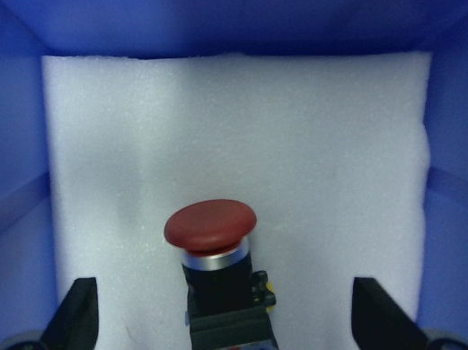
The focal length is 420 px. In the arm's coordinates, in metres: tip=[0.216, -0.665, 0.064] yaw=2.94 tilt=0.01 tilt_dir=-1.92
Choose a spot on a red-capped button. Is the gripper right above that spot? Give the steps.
Red-capped button: at (208, 228)
Where the gripper would land: (228, 281)
Error right in the picture ≈ -0.007 m
Error up in the picture ≈ 0.022 m
Picture right, in the arm's axes = (cos(yaw), sin(yaw)) = (cos(2.94), sin(2.94)) = (-0.980, 0.200)
Picture up, in the arm's axes = (-sin(yaw), cos(yaw)) = (-0.200, -0.980)
Move = error right × picture right + error up × picture up = -0.007 × (-0.980, 0.200) + 0.022 × (-0.200, -0.980) = (0.002, -0.023) m
Goal = tip + move = (0.216, -0.665) + (0.002, -0.023) = (0.218, -0.688) m
Distance to move = √(0.002² + (-0.023)²) = 0.023 m
Lined up (within 0.02 m)? 0.023 ≥ 0.02, so no
